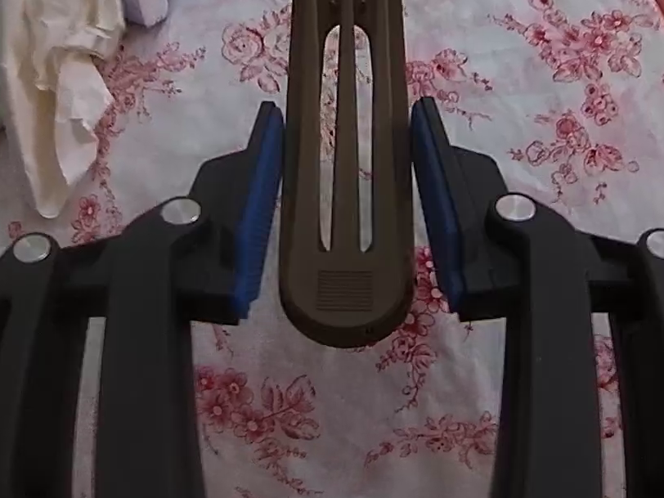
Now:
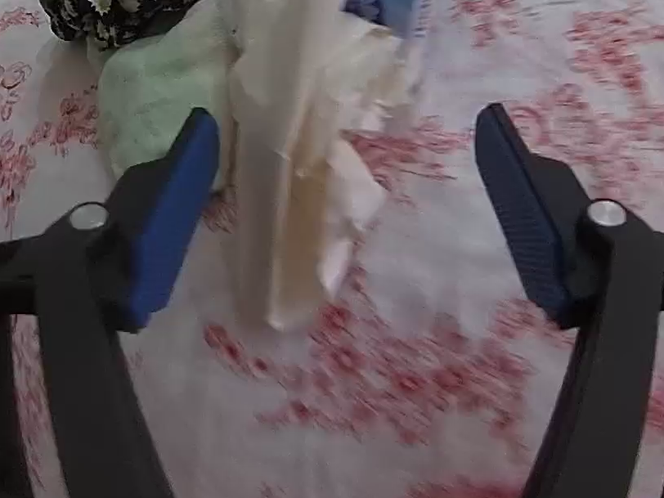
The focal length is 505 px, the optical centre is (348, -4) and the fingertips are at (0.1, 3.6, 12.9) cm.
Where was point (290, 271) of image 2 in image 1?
[45, 168]
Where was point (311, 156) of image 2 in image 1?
[39, 71]
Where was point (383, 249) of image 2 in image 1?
[122, 152]
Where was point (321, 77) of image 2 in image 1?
[27, 7]
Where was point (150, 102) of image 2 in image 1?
out of view
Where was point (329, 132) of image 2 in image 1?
[44, 49]
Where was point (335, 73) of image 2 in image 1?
[42, 4]
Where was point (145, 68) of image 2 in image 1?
out of view
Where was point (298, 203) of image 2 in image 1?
[42, 112]
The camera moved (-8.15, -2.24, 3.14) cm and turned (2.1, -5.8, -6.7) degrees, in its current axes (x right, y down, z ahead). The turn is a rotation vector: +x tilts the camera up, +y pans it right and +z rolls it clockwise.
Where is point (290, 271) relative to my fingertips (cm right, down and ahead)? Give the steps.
Match in image 1: (45, 168)
Lens distortion: too large to triangulate
Depth ≈ 12.3 cm
Right of the camera ≈ -1.6 cm
Down from the camera ≈ 7.6 cm
Offset = (right, down, depth) − fingertips = (-1.6, 7.6, 12.3) − (0.1, 3.6, 12.9) = (-1.7, 4.0, -0.6) cm
Between the fingers? no
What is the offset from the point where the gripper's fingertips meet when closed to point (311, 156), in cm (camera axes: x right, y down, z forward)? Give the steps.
Match in image 1: (39, 71)
Lens distortion: too large to triangulate
Depth ≈ 12.5 cm
Right of the camera = (x − centre x) × depth ÷ focal length = (311 − 348) × 12.5 ÷ 505 = -0.9 cm
Down from the camera = (y − centre y) × depth ÷ focal length = (156 − (-4)) × 12.5 ÷ 505 = 4.0 cm
Offset = (right, down, depth) − fingertips = (-0.9, 4.0, 12.5) − (0.1, 3.6, 12.9) = (-1.0, 0.4, -0.4) cm
Between the fingers? yes
